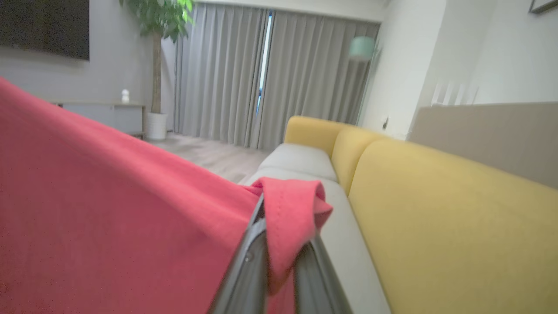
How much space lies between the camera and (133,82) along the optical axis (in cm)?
265.3

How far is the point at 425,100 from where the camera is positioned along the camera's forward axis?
1.311 metres

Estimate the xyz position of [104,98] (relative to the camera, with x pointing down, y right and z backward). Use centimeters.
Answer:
(-83.4, -194.0, -231.4)

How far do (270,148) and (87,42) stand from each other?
7.979 ft

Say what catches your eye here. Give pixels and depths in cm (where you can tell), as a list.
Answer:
- garment [109, 209]
- yellow backrest [436, 218]: 46.5 cm

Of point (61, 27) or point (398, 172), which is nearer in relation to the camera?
point (398, 172)

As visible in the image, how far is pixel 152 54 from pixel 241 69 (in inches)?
47.45

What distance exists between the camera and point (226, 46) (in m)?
3.187

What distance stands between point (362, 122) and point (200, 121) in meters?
2.509

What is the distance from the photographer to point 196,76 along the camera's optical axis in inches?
132.05

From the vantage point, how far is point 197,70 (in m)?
3.335

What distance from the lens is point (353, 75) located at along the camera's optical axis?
304.3 centimetres

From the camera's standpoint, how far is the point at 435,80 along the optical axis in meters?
1.270

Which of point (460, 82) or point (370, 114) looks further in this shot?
point (370, 114)

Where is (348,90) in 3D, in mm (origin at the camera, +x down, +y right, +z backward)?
(-1207, 999, -3103)

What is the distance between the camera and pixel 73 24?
1.786 metres

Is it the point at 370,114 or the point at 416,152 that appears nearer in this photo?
the point at 416,152

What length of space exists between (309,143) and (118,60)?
238.6 cm
